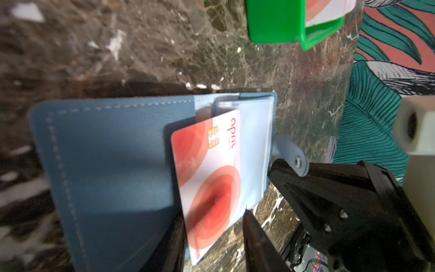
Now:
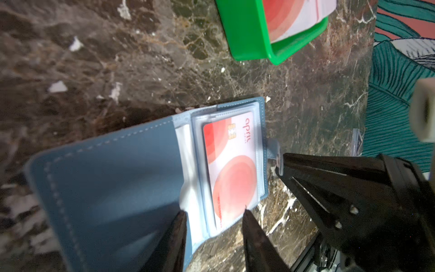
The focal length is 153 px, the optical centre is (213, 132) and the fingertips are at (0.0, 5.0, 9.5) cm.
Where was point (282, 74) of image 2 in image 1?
[288, 70]
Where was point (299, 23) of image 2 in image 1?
[328, 13]
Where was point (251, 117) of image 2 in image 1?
[267, 112]
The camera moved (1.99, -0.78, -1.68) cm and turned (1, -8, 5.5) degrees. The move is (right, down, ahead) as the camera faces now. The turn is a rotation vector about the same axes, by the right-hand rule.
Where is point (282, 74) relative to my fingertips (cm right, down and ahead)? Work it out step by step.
In image 1: (288, 70)
Lens distortion: small
With the camera's turn undone = (288, 70) rotated by (-1, 8, -5.5) degrees = (309, 60)
Parallax in x = 309 − 282 = 27 px
Pixels from centre = 309 − 213 = 96 px
Depth = (focal length × move right − pixels from centre × move ahead) / parallax = (153 × 1.99 − 96 × (-1.68)) / 27 = (304.47 − (-161.28)) / 27 = 465.75 / 27 = 17.2 cm
Right of the camera ≈ 7.8 cm
Down from the camera ≈ -6.1 cm
From the fingertips = (right, down, depth) − fingertips = (7.8, -6.1, 17.2) − (0.0, 5.0, 9.5) = (7.8, -11.1, 7.7) cm
Between the fingers? no
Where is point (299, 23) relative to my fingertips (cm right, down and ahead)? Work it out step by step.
In image 1: (328, 13)
Lens distortion: small
With the camera's turn undone = (328, 13) rotated by (-1, 8, -5.5) degrees = (349, -9)
Parallax in x = 349 − 299 = 50 px
Pixels from centre = 349 − 213 = 136 px
Depth = (focal length × move right − pixels from centre × move ahead) / parallax = (153 × 1.99 − 136 × (-1.68)) / 50 = (304.47 − (-228.48)) / 50 = 532.95 / 50 = 10.7 cm
Right of the camera ≈ 6.1 cm
Down from the camera ≈ -7.2 cm
From the fingertips = (right, down, depth) − fingertips = (6.1, -7.2, 10.7) − (0.0, 5.0, 9.5) = (6.1, -12.2, 1.2) cm
Between the fingers? no
